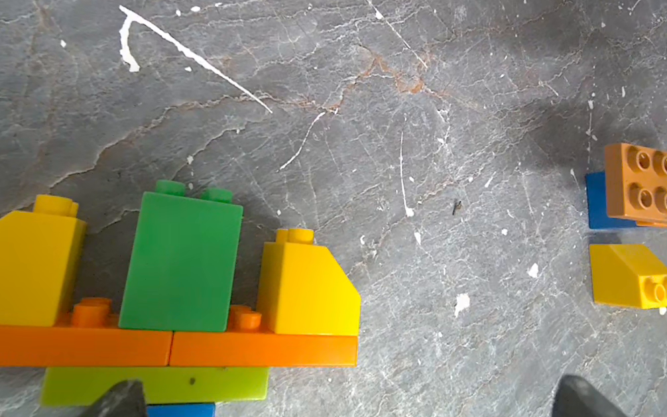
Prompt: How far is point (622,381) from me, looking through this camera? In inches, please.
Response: It's roughly 10.3 inches from the lens.

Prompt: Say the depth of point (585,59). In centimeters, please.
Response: I'd say 27.4 centimeters.

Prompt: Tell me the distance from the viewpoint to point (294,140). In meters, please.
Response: Roughly 0.193 meters from the viewpoint.

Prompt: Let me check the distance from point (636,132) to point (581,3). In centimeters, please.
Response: Roughly 8.8 centimeters.

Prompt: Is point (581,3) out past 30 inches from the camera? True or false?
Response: false

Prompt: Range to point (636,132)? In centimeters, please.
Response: The camera is 28.8 centimeters from point (636,132).

